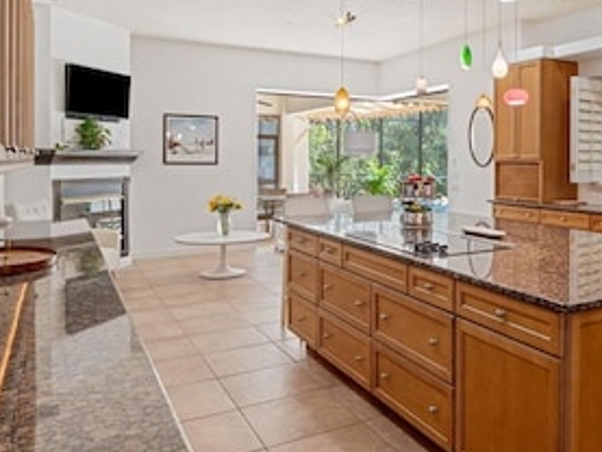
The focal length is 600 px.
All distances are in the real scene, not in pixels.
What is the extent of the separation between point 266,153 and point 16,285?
733cm

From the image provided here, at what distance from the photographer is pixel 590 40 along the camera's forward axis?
4974 mm

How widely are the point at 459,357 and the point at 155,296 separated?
4.09m

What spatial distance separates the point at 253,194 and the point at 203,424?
5720 millimetres

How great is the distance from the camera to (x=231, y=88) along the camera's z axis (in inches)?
336

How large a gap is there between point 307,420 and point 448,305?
3.73ft

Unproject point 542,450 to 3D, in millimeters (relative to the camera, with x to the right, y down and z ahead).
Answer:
(802, 739, 1945)

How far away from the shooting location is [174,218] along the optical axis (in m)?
8.43

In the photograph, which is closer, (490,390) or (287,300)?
(490,390)

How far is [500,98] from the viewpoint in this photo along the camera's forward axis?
603cm

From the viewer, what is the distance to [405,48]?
8.05 metres

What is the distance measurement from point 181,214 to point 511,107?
461 centimetres

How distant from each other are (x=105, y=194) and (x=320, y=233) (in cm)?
459

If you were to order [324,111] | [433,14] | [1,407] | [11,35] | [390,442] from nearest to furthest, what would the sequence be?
[1,407], [11,35], [390,442], [433,14], [324,111]

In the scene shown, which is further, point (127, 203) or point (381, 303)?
point (127, 203)

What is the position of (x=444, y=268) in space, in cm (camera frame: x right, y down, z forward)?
(59, 17, 239)

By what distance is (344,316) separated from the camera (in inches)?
135

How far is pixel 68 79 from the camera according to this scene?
687 centimetres

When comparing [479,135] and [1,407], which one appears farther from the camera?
[479,135]

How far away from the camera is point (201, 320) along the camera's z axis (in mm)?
5122

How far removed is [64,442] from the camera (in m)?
1.18

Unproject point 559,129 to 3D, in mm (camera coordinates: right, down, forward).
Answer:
(2550, -943, 5472)

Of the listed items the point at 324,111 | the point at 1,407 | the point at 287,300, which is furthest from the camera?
the point at 324,111
